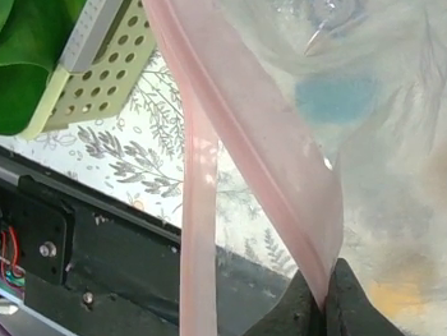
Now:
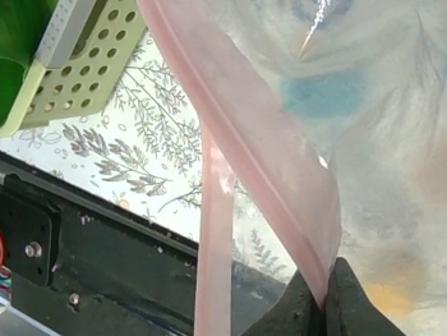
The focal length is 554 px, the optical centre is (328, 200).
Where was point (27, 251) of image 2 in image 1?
[41, 250]
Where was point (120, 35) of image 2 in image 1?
[138, 40]
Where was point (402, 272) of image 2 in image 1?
[403, 269]
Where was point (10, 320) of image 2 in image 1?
[23, 318]
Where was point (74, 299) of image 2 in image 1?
[88, 298]
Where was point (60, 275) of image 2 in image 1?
[74, 274]
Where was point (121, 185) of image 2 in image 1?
[136, 187]
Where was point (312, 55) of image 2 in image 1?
[318, 59]
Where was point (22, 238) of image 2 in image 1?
[36, 238]
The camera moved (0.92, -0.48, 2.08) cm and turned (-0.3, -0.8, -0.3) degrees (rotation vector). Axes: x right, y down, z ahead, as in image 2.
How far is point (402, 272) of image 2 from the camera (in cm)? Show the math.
Match in image 1: (403, 269)
Lens distortion: small
With the camera's turn undone = (403, 269) rotated by (0.3, 0.8, 0.3) degrees = (410, 267)
Parallax in x = 410 - 402 = 8 px, too small to triangulate
Depth ≈ 34.1 cm
